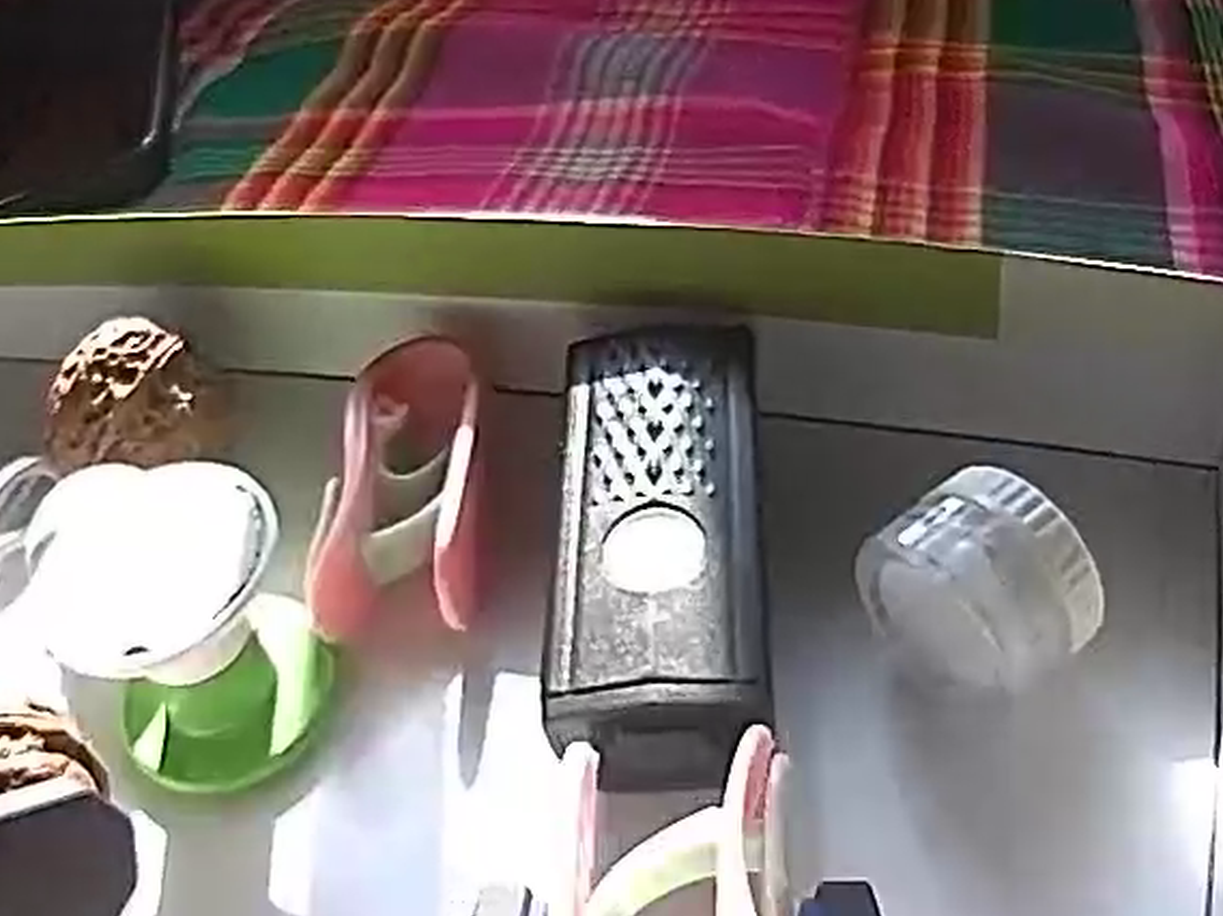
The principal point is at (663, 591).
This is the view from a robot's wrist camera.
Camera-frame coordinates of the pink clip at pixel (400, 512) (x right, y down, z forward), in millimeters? [-38, -11, 189]
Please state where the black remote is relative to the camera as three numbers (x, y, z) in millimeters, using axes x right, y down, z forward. [-1, 9, 152]
